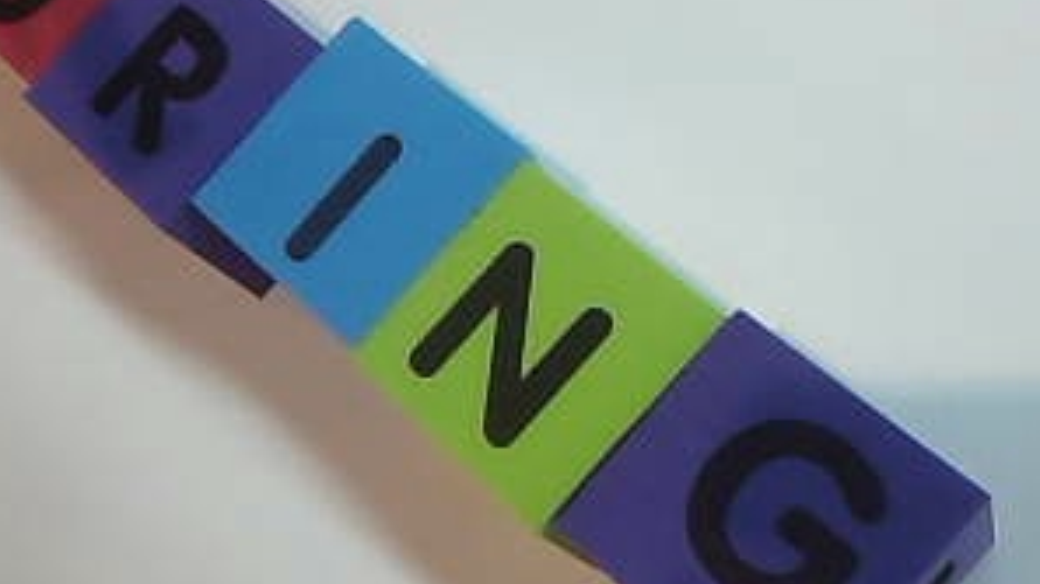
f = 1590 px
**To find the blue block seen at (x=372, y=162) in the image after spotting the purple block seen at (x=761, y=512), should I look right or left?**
Left.

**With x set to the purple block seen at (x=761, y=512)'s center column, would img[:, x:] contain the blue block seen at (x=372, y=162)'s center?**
No.

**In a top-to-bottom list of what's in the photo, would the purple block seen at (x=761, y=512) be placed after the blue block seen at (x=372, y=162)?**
Yes.

